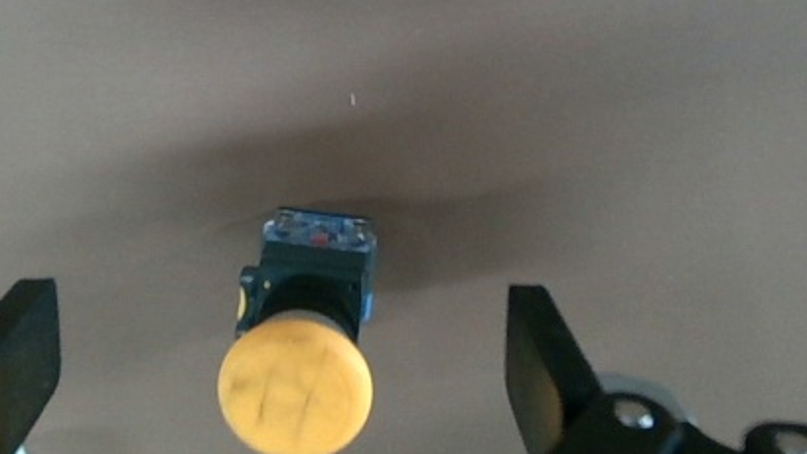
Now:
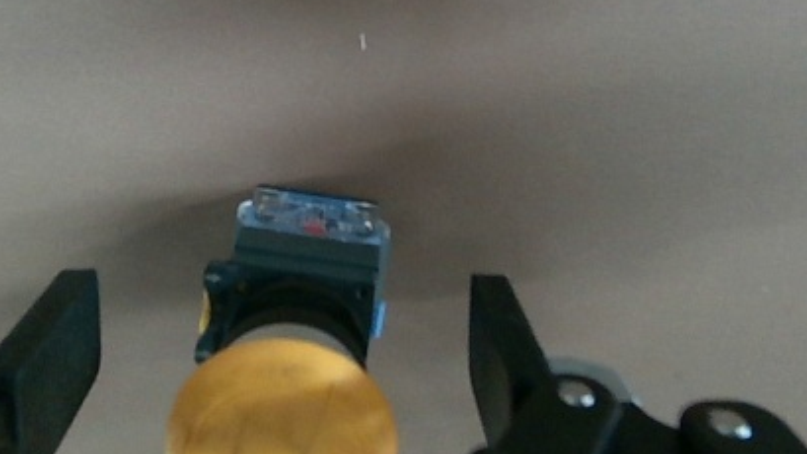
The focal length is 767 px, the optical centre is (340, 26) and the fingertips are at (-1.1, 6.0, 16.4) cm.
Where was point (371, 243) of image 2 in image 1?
[362, 251]
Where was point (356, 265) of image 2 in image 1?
[350, 267]
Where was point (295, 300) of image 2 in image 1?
[304, 293]
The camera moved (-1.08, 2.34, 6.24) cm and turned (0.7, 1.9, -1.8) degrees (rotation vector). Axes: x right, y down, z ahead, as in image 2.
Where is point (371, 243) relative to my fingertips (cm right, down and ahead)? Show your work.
Same point in image 1: (362, 251)
Lens distortion: small
With the camera's turn undone = (362, 251) rotated by (-0.7, -1.9, 1.8) degrees = (329, 261)
Shift in x = 329 - 371 = -42 px
Pixels from centre = 329 - 340 = -11 px
Depth = (focal length × move right - pixels from centre × move ahead) / shift = (767 × (-1.08) - (-11) × 6.24) / (-42) = (-828.36 - (-68.64)) / (-42) = -759.72 / (-42) = 18.1 cm
Right of the camera = (x - centre x) × depth / focal length = (371 - 340) × 18.1 / 767 = 0.7 cm
Down from the camera = (y - centre y) × depth / focal length = (243 - 26) × 18.1 / 767 = 5.1 cm
From the fingertips = (right, down, depth) - fingertips = (0.7, 5.1, 18.1) - (-1.1, 6.0, 16.4) = (1.8, -0.9, 1.7) cm
Between the fingers? no
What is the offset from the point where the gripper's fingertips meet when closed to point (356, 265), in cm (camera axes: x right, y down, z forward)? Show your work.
Same point in image 1: (350, 267)
Lens distortion: small
With the camera's turn undone = (350, 267) rotated by (-0.7, -1.9, 1.8) degrees = (317, 277)
Shift in x = 317 - 356 = -39 px
Pixels from centre = 317 - 340 = -23 px
Depth = (focal length × move right - pixels from centre × move ahead) / shift = (767 × (-1.08) - (-23) × 6.24) / (-39) = (-828.36 - (-143.52)) / (-39) = -684.84 / (-39) = 17.6 cm
Right of the camera = (x - centre x) × depth / focal length = (356 - 340) × 17.6 / 767 = 0.4 cm
Down from the camera = (y - centre y) × depth / focal length = (265 - 26) × 17.6 / 767 = 5.5 cm
From the fingertips = (right, down, depth) - fingertips = (0.4, 5.5, 17.6) - (-1.1, 6.0, 16.4) = (1.5, -0.5, 1.2) cm
Between the fingers? maybe
